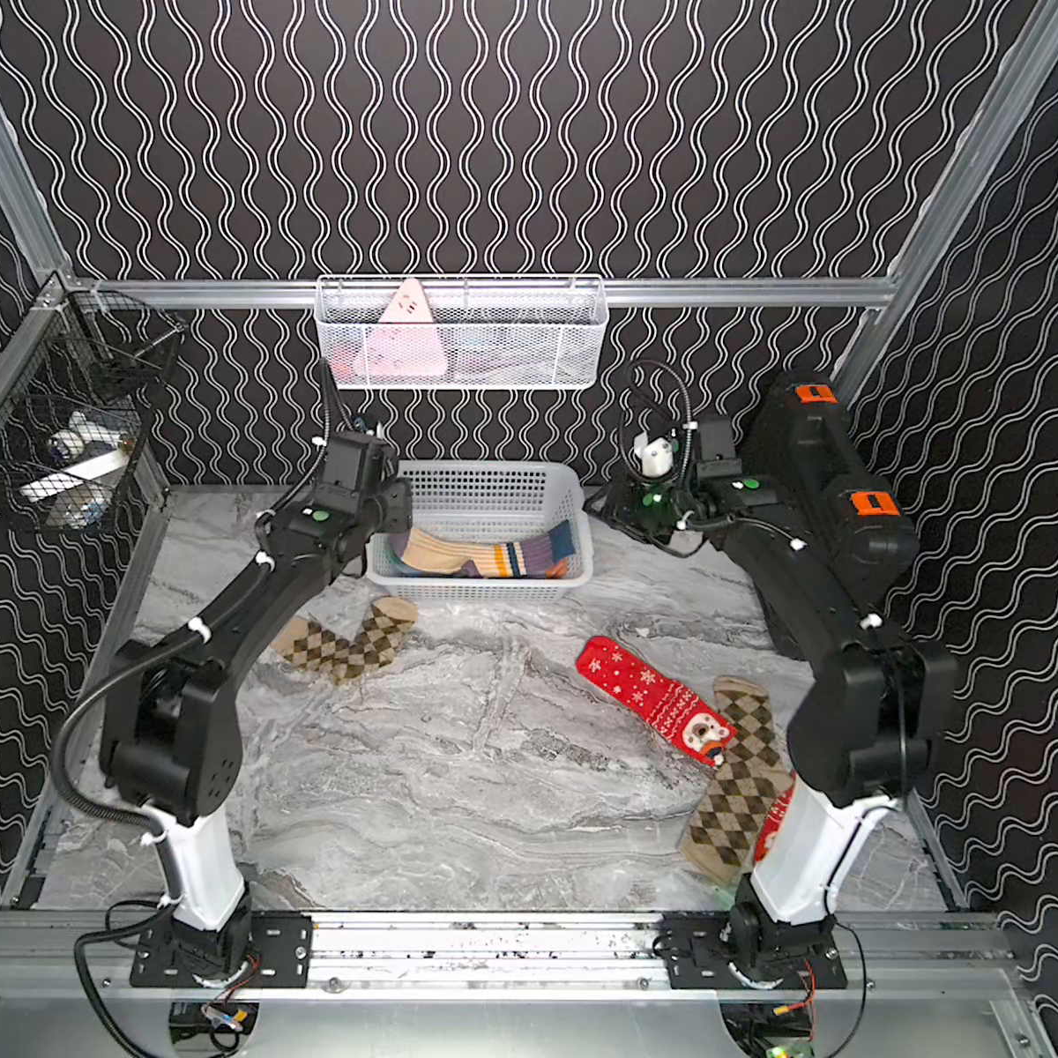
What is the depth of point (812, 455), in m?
0.956
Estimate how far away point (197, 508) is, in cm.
120.9
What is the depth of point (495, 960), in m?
0.763
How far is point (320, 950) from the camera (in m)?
0.773
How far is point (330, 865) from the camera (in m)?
0.823
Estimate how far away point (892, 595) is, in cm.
96.7
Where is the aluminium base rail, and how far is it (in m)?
(385, 950), 0.772 m
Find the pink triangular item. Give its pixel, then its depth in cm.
(406, 341), 87.8 cm
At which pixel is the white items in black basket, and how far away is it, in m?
(79, 486), 0.744 m
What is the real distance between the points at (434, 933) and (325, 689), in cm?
35.5
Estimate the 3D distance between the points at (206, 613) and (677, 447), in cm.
51.8
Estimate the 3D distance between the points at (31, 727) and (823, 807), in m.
0.929
